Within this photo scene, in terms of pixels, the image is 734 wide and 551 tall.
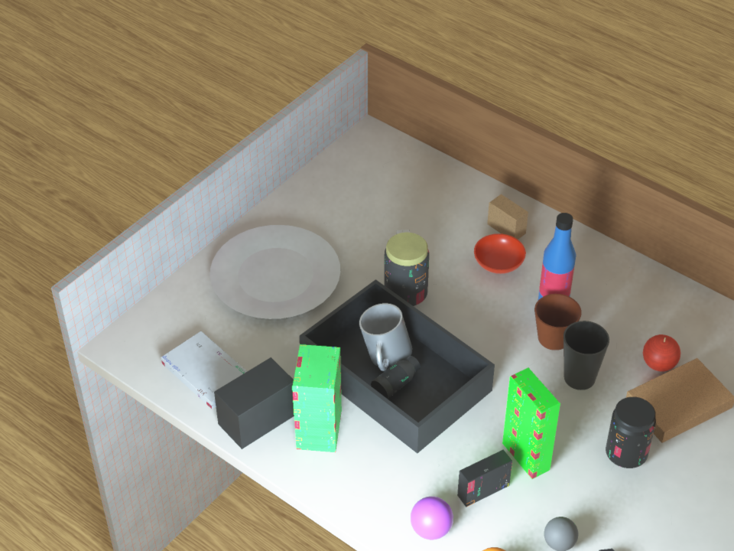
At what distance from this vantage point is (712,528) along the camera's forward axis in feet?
7.812

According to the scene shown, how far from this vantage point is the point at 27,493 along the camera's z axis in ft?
11.179

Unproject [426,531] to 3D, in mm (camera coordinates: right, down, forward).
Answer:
(98, 421, 2323)

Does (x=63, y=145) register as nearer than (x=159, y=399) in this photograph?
No

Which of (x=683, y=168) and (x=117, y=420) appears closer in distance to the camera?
(x=117, y=420)

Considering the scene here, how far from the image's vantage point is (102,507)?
133.05 inches

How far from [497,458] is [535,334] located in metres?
0.365

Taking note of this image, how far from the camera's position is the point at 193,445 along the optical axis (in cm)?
318.5

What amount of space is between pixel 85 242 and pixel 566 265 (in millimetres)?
1815

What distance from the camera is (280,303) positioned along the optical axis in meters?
2.730

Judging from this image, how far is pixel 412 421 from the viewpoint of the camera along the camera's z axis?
244.5 centimetres

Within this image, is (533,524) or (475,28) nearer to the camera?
(533,524)

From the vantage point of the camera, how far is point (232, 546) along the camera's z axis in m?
3.304

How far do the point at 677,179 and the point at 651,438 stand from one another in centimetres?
188.9

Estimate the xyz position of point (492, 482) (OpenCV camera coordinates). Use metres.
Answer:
(0.214, 0.352, 2.402)

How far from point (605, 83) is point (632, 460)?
227.4 centimetres

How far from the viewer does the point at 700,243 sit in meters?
2.709
